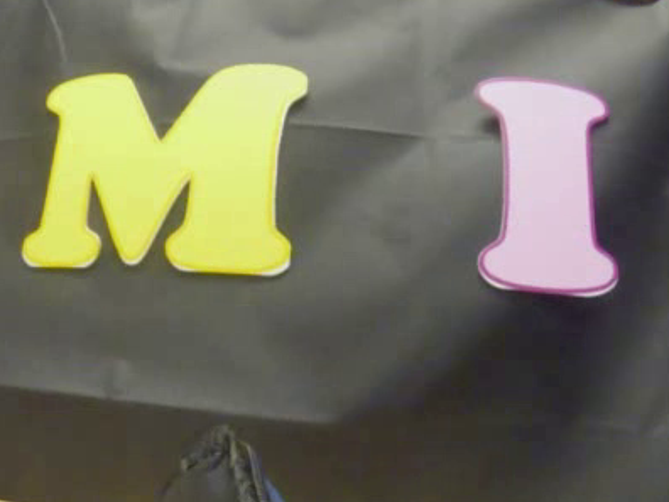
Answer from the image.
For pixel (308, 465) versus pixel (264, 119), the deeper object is pixel (264, 119).
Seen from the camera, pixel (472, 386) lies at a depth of fifty-eight centimetres.
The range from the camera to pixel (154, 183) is sixty-five centimetres.
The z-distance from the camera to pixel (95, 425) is fifty-nine centimetres.
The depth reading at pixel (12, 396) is fifty-nine centimetres.
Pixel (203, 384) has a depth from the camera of fifty-nine centimetres.
